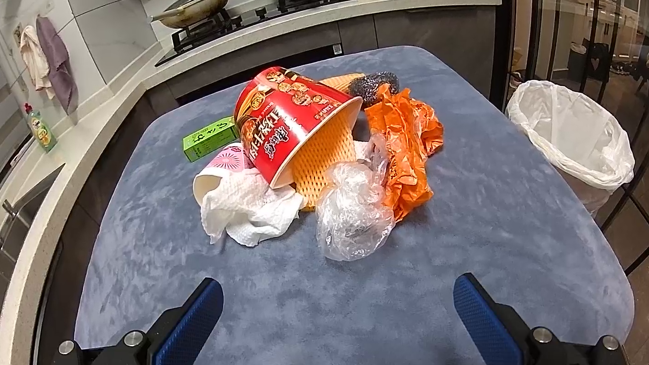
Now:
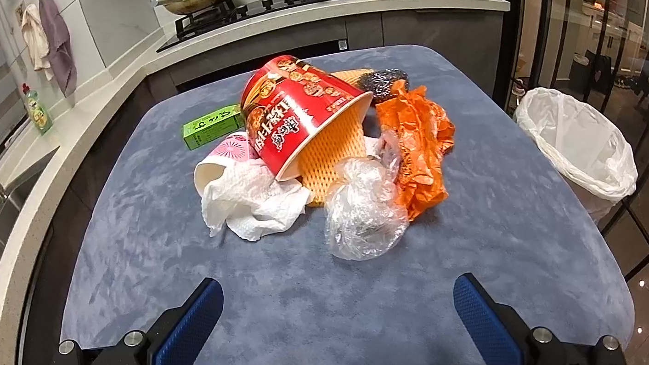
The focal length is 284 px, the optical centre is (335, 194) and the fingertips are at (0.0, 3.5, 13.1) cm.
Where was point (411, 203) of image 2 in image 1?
[399, 203]
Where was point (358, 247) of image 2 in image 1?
[347, 248]
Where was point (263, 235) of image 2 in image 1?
[260, 240]
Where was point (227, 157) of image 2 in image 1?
[223, 168]
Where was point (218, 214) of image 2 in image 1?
[217, 223]
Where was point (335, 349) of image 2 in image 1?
[330, 346]
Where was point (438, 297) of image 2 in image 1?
[428, 294]
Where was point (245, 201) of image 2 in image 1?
[242, 209]
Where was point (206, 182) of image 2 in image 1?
[204, 193]
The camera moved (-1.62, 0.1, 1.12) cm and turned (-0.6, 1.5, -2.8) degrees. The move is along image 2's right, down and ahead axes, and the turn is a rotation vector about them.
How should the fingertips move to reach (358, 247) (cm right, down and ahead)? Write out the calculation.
In image 1: (347, 248)
Lens distortion: small
Corrected for the turn = (347, 248) rotated by (0.6, -1.5, 2.8) degrees = (337, 245)
Shift in x = 337 - 358 = -21 px
Pixels from centre = 337 - 335 = 2 px
Depth = (focal length * move right - pixels from centre * move ahead) / shift = (284 * (-1.62) - 2 * 1.12) / (-21) = (-460.08 - 2.24) / (-21) = -462.32 / (-21) = 22.0 cm
Right of the camera = (x - centre x) * depth / focal length = (358 - 335) * 22.0 / 284 = 1.8 cm
Down from the camera = (y - centre y) * depth / focal length = (247 - 194) * 22.0 / 284 = 4.1 cm
From the fingertips = (right, down, depth) - fingertips = (1.8, 4.1, 22.0) - (0.0, 3.5, 13.1) = (1.8, 0.6, 8.9) cm
Between the fingers? no
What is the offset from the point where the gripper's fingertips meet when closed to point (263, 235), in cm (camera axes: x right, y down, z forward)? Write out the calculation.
In image 1: (260, 240)
Lens distortion: small
Corrected for the turn = (260, 240) rotated by (0.6, -1.5, 2.8) degrees = (250, 233)
Shift in x = 250 - 263 = -13 px
Pixels from centre = 250 - 335 = -85 px
Depth = (focal length * move right - pixels from centre * move ahead) / shift = (284 * (-1.62) - (-85) * 1.12) / (-13) = (-460.08 - (-95.2)) / (-13) = -364.88 / (-13) = 28.1 cm
Right of the camera ~ -7.4 cm
Down from the camera ~ 4.2 cm
From the fingertips = (right, down, depth) - fingertips = (-7.4, 4.2, 28.1) - (0.0, 3.5, 13.1) = (-7.4, 0.7, 15.0) cm
Between the fingers? no
